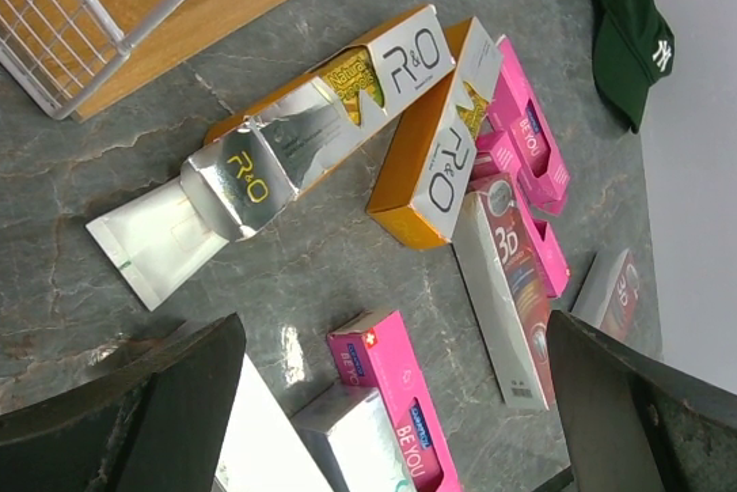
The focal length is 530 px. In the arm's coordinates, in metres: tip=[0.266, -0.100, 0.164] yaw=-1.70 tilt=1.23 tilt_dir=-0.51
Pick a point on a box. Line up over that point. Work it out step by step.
Box: at (372, 351)
Spot straight below the gripper: (162, 340)
Error right in the picture ≈ 0.111 m
Error up in the picture ≈ -0.004 m
Picture right, in the arm's axes = (cos(yaw), sin(yaw)) = (cos(-1.70), sin(-1.70)) = (-0.129, -0.992)
Picture up, in the arm's axes = (-sin(yaw), cos(yaw)) = (0.992, -0.129)
Move = error right * picture right + error up * picture up = 0.111 * (-0.129, -0.992) + (-0.004) * (0.992, -0.129) = (-0.018, -0.110) m
New position = tip + move = (0.266, -0.100) + (-0.018, -0.110) = (0.248, -0.210) m
Length of the move = sqrt((-0.018)^2 + (-0.110)^2) = 0.111 m
Lined up before moving (within 0.02 m)? 0.111 >= 0.02, so no
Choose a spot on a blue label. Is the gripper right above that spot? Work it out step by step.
Blue label: at (414, 409)
Spot straight below the gripper: (162, 340)
Error right in the picture ≈ 0.153 m
Error up in the picture ≈ -0.041 m
Picture right, in the arm's axes = (cos(yaw), sin(yaw)) = (cos(-1.70), sin(-1.70)) = (-0.129, -0.992)
Picture up, in the arm's axes = (-sin(yaw), cos(yaw)) = (0.992, -0.129)
Move = error right * picture right + error up * picture up = 0.153 * (-0.129, -0.992) + (-0.041) * (0.992, -0.129) = (-0.060, -0.146) m
New position = tip + move = (0.266, -0.100) + (-0.060, -0.146) = (0.206, -0.246) m
Length of the move = sqrt((-0.060)^2 + (-0.146)^2) = 0.158 m
Lined up (within 0.02 m)? 0.158 >= 0.02, so no
